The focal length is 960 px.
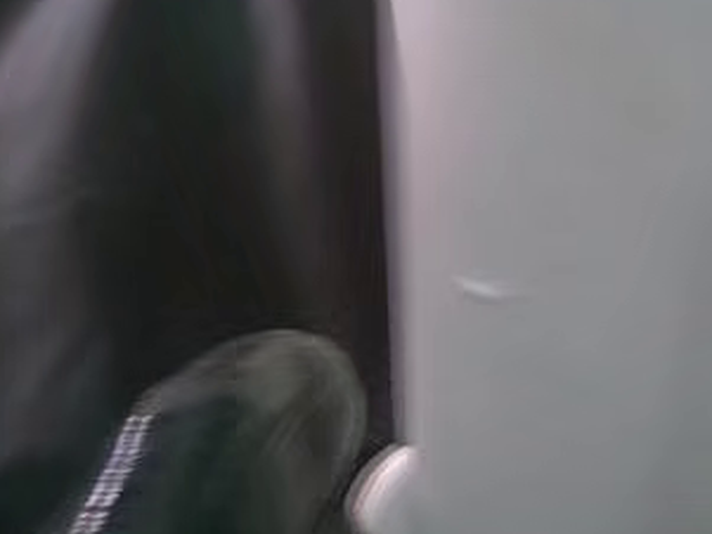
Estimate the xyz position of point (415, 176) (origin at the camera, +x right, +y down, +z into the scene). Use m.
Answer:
(0.004, -0.006, 0.062)

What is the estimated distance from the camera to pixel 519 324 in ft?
0.197

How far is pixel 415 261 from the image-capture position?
0.215 ft

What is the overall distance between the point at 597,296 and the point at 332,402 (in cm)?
4.0

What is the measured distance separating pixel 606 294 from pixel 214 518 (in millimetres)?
32

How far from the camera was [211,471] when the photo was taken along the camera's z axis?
7.2 cm

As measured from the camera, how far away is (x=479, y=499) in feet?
0.232

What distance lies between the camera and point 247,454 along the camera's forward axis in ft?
0.250

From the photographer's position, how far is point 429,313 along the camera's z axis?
6.6cm

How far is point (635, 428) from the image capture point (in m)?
0.060

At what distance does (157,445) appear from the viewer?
0.073 meters

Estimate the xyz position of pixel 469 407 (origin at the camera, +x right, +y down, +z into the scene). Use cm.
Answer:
(0.8, 1.0, 6.7)

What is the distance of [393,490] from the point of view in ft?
0.277

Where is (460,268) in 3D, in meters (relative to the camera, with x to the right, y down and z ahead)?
(0.007, 0.000, 0.062)
